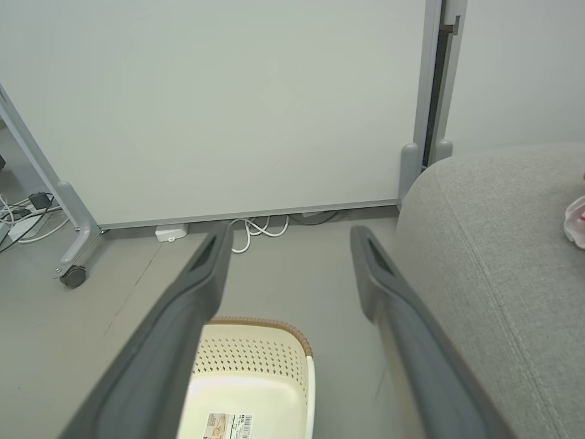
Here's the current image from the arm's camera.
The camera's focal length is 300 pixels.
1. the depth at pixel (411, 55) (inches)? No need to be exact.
24 in.
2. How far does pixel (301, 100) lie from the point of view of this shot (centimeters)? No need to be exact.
66 cm.
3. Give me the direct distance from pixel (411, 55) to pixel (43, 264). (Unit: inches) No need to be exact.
47 in.
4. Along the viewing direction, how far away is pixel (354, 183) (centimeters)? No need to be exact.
79 cm.
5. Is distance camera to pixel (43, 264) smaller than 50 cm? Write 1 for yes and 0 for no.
0
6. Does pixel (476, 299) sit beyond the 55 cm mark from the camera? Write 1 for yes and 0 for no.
0
